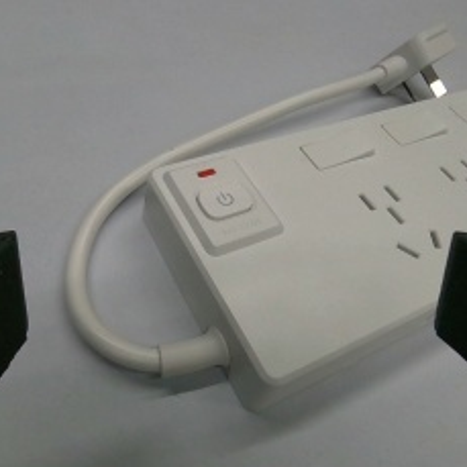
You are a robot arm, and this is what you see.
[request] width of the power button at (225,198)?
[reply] 1.8 centimetres
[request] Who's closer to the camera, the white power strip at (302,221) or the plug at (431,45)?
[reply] the white power strip
